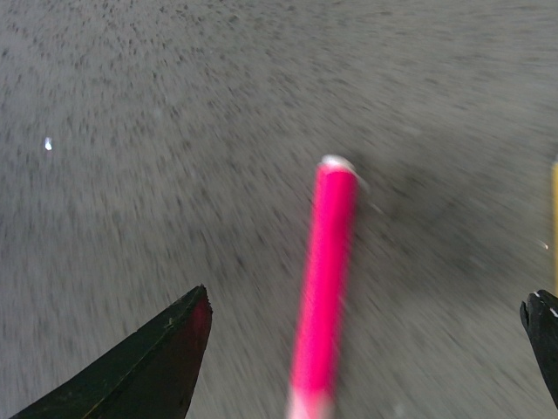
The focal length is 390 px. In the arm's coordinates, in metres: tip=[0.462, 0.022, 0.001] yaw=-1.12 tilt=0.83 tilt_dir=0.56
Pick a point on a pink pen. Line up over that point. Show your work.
Pink pen: pixel (321, 303)
Going straight down, the gripper lands at: (369, 313)
Error right in the image: about -0.019 m
Error up in the image: about 0.004 m
Image right, in the arm's axes = (cos(yaw), sin(yaw)) = (cos(-1.12), sin(-1.12)) = (0.436, -0.900)
Image up, in the arm's axes = (-sin(yaw), cos(yaw)) = (0.900, 0.436)
Move = error right * image right + error up * image up = -0.019 * (0.436, -0.900) + 0.004 * (0.900, 0.436) = (-0.005, 0.019) m
Goal = tip + move = (0.462, 0.022) + (-0.005, 0.019) = (0.457, 0.041) m
Length of the move = sqrt((-0.005)^2 + 0.019^2) = 0.01965 m
Lined up to begin with (within 0.02 m)? 0.01965 < 0.02, so yes
